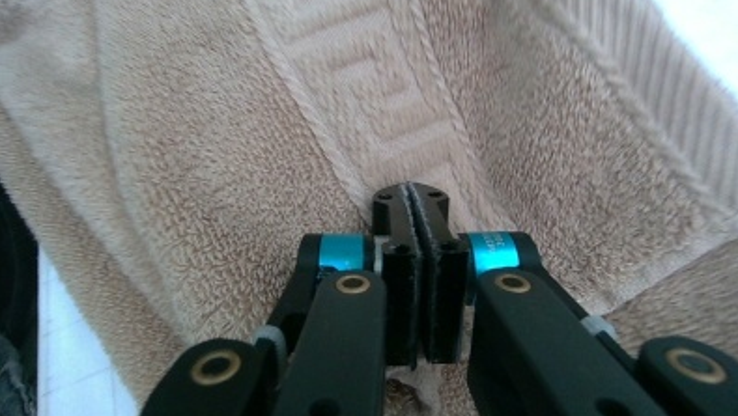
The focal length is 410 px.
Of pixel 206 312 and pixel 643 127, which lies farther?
pixel 643 127

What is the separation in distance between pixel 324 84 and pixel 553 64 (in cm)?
8.0

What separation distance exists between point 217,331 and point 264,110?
2.66 inches

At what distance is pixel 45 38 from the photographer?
0.502 feet

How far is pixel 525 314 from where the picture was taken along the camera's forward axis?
63 mm

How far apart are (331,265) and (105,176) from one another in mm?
89

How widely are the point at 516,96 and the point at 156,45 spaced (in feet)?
0.416

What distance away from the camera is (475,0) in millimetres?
155

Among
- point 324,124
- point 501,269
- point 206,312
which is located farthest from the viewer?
point 324,124

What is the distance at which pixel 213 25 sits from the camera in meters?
0.141

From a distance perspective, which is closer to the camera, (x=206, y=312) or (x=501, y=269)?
(x=501, y=269)

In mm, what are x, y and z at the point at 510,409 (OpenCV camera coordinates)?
(23, 32, 66)

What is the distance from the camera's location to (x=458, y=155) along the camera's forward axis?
14.3 centimetres

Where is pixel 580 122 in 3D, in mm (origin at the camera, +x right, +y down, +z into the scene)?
(71, -29, 136)

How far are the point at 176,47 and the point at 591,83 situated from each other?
142mm

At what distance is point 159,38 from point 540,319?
146 millimetres

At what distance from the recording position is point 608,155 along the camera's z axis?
134mm

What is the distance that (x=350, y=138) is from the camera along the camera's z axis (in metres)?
0.132

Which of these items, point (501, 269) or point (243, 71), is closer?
point (501, 269)

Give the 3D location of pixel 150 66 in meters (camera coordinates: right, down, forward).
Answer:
(-0.073, -0.048, 0.134)

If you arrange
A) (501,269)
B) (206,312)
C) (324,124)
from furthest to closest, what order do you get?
(324,124)
(206,312)
(501,269)

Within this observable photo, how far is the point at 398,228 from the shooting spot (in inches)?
3.44

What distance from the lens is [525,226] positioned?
120 mm
